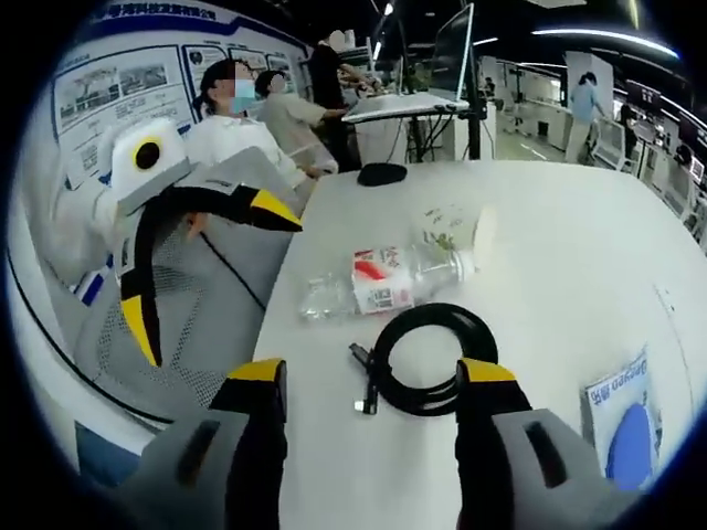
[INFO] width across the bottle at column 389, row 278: 5.9 centimeters
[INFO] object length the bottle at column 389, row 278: 16.9 centimeters
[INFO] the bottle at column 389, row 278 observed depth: 19.4 centimeters
